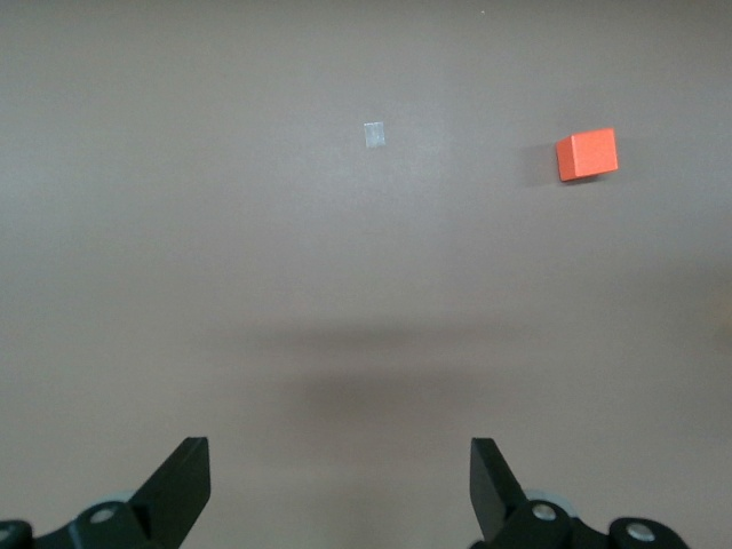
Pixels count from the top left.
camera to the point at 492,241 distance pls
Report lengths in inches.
22.8 in

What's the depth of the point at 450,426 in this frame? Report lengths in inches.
24.1 in

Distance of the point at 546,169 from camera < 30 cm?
no

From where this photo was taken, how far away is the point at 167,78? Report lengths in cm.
56.5 cm

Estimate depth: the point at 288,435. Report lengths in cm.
62.0 cm

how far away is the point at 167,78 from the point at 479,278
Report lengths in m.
0.480 m

